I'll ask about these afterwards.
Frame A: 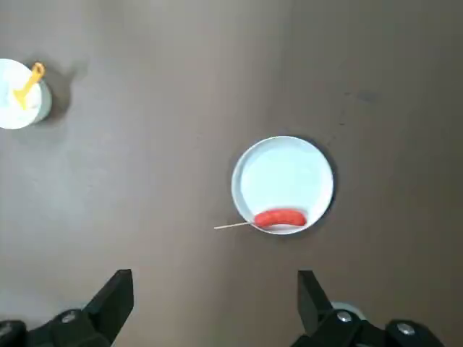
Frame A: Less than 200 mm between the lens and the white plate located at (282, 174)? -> Nope.
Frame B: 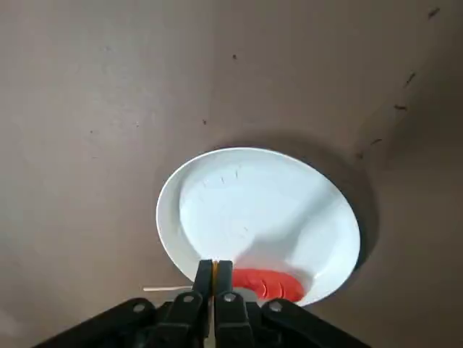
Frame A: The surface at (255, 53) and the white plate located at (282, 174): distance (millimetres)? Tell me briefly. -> ~226 mm
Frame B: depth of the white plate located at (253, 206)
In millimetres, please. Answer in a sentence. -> I'd estimate 254 mm.
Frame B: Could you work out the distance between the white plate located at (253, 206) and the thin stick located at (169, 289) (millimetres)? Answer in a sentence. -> It comes to 180 mm.
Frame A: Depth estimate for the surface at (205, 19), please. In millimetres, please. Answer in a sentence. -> It's about 497 mm away.
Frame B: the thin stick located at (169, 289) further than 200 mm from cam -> Yep.
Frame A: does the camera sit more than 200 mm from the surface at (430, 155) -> Yep.
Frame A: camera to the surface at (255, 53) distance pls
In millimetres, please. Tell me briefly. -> 501 mm or so.
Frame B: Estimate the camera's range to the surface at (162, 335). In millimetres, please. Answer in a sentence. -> It's 80 mm away.
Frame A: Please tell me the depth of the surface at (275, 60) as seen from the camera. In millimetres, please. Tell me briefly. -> 501 mm, roughly.
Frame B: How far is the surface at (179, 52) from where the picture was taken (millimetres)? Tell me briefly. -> Roughly 208 mm from the viewpoint.
